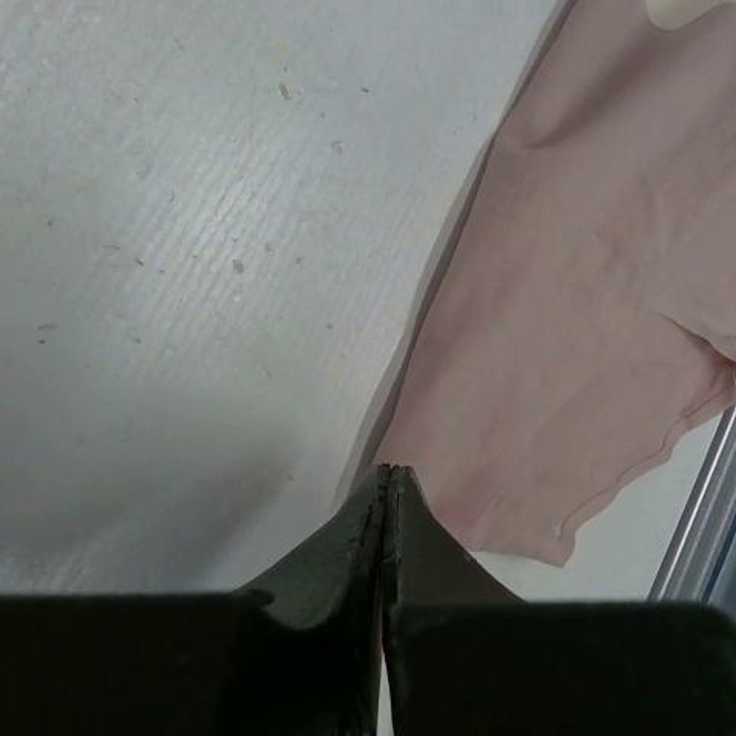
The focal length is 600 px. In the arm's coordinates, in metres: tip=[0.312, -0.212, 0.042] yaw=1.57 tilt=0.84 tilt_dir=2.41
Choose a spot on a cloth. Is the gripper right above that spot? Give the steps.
Cloth: pixel (614, 276)
Going straight down, the gripper lands at: (328, 434)
Offset right in the picture: about 0.131 m
Offset up in the picture: about 0.039 m
Picture right, in the arm's axes = (cos(yaw), sin(yaw)) = (cos(1.57), sin(1.57)) = (0.001, 1.000)
Picture up, in the arm's axes = (-sin(yaw), cos(yaw)) = (-1.000, 0.001)
Move = offset right * picture right + offset up * picture up = 0.131 * (0.001, 1.000) + 0.039 * (-1.000, 0.001) = (-0.039, 0.131) m
Goal = tip + move = (0.312, -0.212) + (-0.039, 0.131) = (0.273, -0.081) m
Distance to move = sqrt((-0.039)^2 + 0.131^2) = 0.137 m
Lined up (within 0.02 m)? 0.137 >= 0.02, so no
